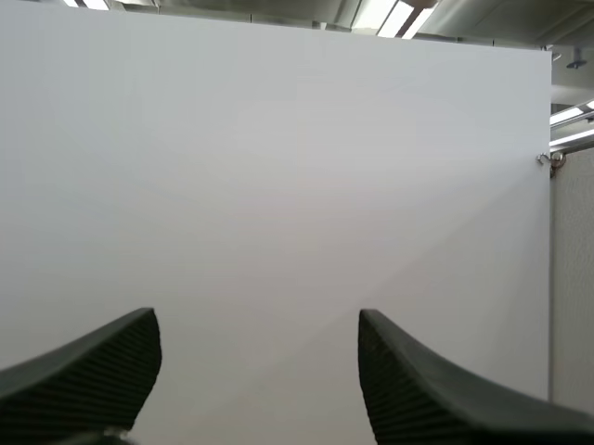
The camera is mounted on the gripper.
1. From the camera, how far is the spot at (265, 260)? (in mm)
450 mm
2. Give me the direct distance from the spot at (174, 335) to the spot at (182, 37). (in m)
0.365 m
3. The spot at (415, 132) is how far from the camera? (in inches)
18.9 in
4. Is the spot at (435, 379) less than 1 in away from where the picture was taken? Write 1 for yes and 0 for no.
0
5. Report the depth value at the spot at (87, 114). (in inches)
16.7 in
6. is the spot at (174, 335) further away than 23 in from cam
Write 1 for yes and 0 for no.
0
